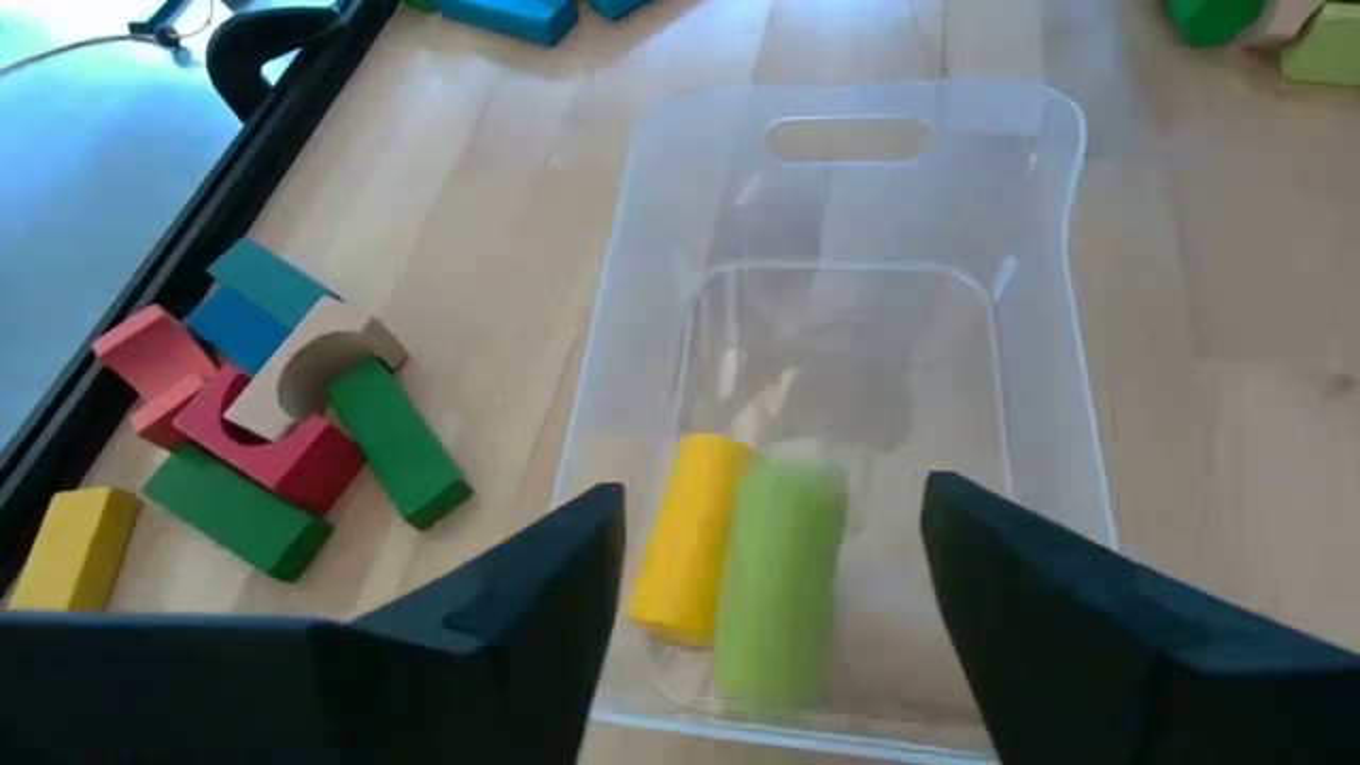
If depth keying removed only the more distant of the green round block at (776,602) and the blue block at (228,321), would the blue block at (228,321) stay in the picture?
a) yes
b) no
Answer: b
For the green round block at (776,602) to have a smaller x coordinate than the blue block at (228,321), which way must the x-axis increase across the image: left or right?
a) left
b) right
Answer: a
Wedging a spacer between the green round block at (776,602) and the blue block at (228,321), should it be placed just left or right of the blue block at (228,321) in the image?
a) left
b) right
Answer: b
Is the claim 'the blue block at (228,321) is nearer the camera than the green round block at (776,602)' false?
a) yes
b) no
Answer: a
